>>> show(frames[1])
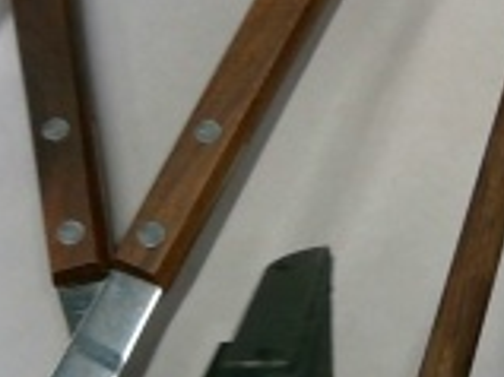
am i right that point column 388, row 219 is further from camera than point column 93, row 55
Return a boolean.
False
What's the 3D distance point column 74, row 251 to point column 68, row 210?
1.0 cm
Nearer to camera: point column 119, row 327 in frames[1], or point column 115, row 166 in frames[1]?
Point column 119, row 327 in frames[1]
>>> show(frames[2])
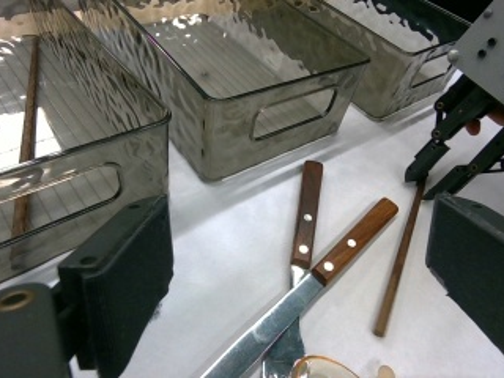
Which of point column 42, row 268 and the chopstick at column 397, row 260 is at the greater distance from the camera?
The chopstick at column 397, row 260
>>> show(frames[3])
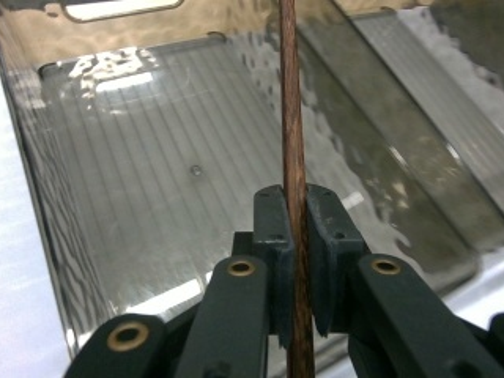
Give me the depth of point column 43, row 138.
19.4 cm
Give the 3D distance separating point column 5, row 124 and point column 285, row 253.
23.4 cm
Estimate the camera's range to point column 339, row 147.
22.6 cm
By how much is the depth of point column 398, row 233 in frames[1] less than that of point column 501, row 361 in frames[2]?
4.0 cm
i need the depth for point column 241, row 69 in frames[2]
37.1 cm
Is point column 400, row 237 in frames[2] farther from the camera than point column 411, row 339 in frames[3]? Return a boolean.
True
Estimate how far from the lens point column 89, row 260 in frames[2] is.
6.8 cm
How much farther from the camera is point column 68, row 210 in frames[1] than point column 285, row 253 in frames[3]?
8.9 cm
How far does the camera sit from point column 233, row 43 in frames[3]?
28.6 cm
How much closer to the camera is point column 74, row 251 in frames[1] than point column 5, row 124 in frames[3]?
6.7 cm
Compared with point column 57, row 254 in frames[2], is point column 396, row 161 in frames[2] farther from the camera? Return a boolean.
True
